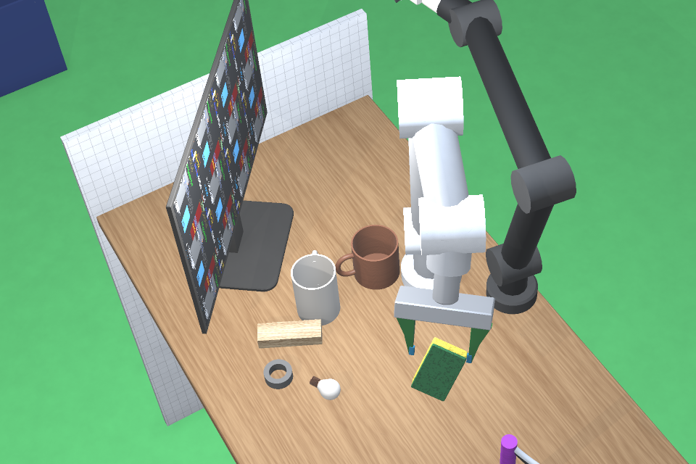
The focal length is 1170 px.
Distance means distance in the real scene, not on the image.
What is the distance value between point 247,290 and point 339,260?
19.5 cm

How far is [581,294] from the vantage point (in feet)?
10.549

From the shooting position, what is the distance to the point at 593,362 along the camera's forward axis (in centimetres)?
209.9

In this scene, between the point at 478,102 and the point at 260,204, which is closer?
the point at 260,204

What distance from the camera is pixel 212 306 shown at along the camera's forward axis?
2.102 metres

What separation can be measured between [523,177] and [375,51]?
215.7 centimetres

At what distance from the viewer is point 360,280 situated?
223.4 centimetres

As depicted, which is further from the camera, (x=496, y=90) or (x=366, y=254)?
(x=366, y=254)

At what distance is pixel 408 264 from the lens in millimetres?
2225

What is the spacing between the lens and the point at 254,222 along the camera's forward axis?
7.714 feet

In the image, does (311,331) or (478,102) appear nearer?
(311,331)

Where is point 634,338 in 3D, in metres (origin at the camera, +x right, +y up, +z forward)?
(0.760, -0.283, 3.112)

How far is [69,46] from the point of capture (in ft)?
13.211

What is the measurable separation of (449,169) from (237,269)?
2.221 feet

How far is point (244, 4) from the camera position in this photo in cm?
217.5

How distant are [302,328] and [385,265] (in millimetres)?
192

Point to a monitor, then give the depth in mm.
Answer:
(225, 180), 2133 mm

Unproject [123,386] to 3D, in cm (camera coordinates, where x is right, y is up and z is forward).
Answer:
(-59.7, -41.2, 312.7)
